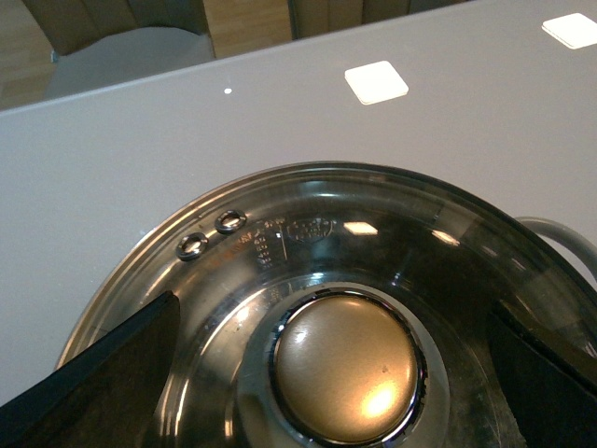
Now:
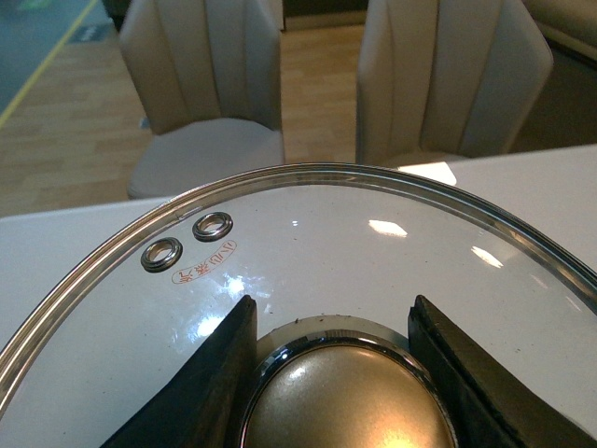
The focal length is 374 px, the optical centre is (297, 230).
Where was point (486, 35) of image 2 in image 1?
out of view
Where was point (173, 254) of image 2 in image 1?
moved
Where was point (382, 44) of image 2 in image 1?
out of view
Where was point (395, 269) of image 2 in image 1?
out of view
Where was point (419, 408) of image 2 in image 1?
moved
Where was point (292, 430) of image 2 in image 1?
moved
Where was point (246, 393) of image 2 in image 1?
on the gripper
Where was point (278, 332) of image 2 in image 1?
moved
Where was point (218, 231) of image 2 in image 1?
moved
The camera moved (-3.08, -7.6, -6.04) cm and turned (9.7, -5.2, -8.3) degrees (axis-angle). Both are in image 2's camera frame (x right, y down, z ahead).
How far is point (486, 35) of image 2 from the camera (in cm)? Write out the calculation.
Match in image 1: out of view, so can't triangulate
Depth by eye ≈ 92.8 cm
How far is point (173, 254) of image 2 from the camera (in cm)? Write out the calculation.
Match in image 1: it moved, so can't triangulate
Depth by eye ≈ 16.4 cm
